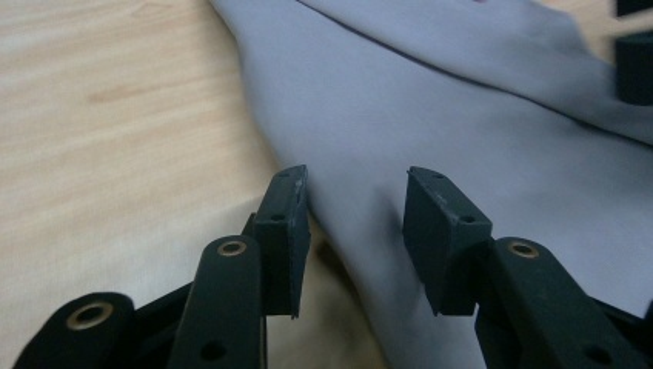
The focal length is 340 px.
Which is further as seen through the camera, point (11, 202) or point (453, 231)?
point (11, 202)

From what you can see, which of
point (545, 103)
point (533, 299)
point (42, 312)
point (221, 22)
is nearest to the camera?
point (533, 299)

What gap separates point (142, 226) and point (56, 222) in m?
0.031

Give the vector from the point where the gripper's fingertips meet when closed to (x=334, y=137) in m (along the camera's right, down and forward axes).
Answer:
(-0.006, -0.026, 0.019)

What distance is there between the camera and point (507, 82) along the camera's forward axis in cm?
16.4

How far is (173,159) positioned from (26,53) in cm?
10.2

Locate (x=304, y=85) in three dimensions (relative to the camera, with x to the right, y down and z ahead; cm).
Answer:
(-1.0, -4.6, 15.4)

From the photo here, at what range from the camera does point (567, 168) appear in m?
0.132

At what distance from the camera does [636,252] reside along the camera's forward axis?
105 millimetres

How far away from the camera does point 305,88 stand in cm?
15.3

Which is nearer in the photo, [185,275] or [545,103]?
[185,275]

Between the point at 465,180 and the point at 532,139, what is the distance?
0.154 feet

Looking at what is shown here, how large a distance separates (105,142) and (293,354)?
0.113 metres

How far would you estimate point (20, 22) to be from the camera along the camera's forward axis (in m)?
0.172

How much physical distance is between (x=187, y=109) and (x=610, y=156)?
183 mm

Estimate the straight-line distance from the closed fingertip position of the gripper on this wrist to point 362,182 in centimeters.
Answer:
1.0

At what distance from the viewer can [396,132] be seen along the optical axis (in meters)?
0.141

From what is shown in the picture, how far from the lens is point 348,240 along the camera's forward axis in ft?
0.326

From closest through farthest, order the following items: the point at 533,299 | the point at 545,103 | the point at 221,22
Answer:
the point at 533,299
the point at 545,103
the point at 221,22

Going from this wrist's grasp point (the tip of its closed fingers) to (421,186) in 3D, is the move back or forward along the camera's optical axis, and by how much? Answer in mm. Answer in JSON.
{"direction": "back", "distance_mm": 25}

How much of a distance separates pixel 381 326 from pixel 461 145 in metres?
0.084

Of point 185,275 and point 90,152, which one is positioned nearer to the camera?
point 185,275

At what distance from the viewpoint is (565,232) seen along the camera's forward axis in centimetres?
10.8

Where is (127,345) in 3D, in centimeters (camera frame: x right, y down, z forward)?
(-3.4, 2.7, 5.6)

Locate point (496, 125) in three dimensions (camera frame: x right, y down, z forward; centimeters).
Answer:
(7.6, -2.7, 14.9)

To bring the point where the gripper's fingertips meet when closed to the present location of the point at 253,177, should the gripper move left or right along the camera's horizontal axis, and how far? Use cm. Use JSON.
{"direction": "left", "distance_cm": 3.9}

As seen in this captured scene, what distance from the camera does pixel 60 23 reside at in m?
0.173
